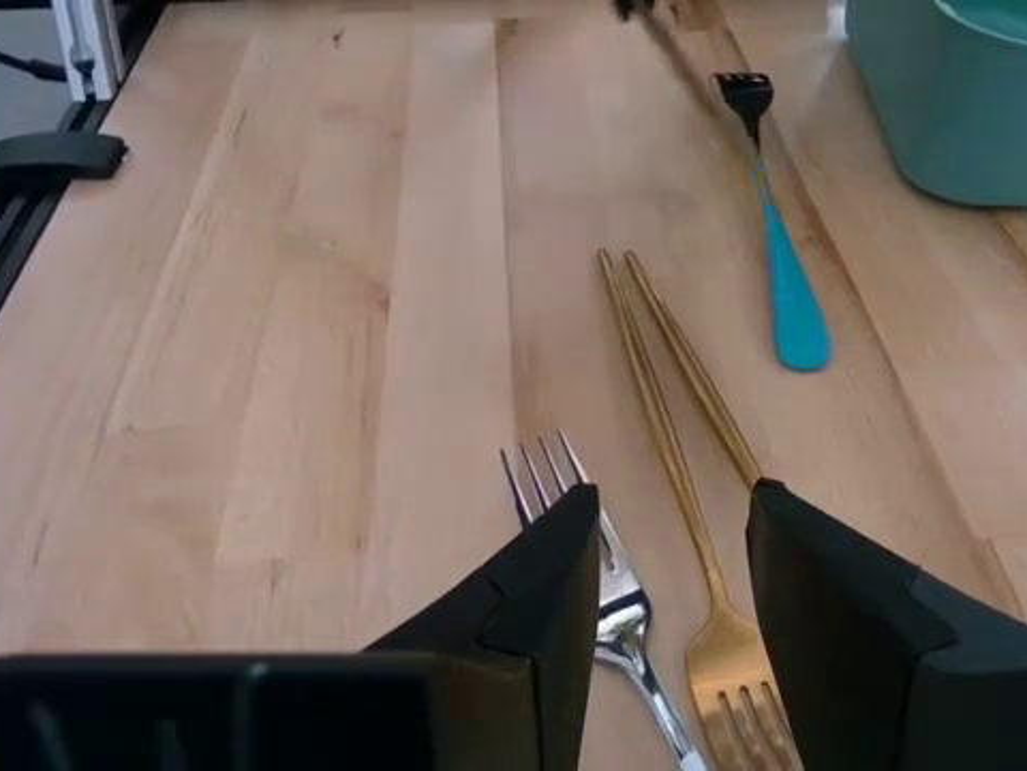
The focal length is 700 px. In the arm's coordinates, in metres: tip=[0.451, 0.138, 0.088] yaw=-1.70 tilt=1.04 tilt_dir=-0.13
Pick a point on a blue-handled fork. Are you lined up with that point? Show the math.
Blue-handled fork: pixel (779, 245)
Where the gripper would land, going straight down: (657, 687)
Offset right in the picture ~ 0.058 m
Offset up in the picture ~ 0.176 m
Picture right, in the arm's axes = (cos(yaw), sin(yaw)) = (cos(-1.70), sin(-1.70)) = (-0.129, -0.992)
Picture up, in the arm's axes = (-sin(yaw), cos(yaw)) = (0.992, -0.129)
Move = offset right * picture right + offset up * picture up = 0.058 * (-0.129, -0.992) + 0.176 * (0.992, -0.129) = (0.167, -0.080) m
New position = tip + move = (0.451, 0.138) + (0.167, -0.080) = (0.618, 0.058) m
Distance to move = sqrt(0.167**2 + (-0.080)**2) = 0.185 m
Lined up (within 0.02 m)? 0.185 >= 0.02, so no
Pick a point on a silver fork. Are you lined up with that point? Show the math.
Silver fork: pixel (621, 615)
Where the gripper would land, going straight down: (657, 687)
Offset right in the picture ~ -0.010 m
Offset up in the picture ~ 0.019 m
Picture right, in the arm's axes = (cos(yaw), sin(yaw)) = (cos(-1.70), sin(-1.70)) = (-0.129, -0.992)
Picture up, in the arm's axes = (-sin(yaw), cos(yaw)) = (0.992, -0.129)
Move = offset right * picture right + offset up * picture up = -0.010 * (-0.129, -0.992) + 0.019 * (0.992, -0.129) = (0.020, 0.007) m
New position = tip + move = (0.451, 0.138) + (0.020, 0.007) = (0.471, 0.145) m
Distance to move = sqrt(0.020**2 + 0.007**2) = 0.021 m
Lined up (within 0.02 m)? 0.021 >= 0.02, so no
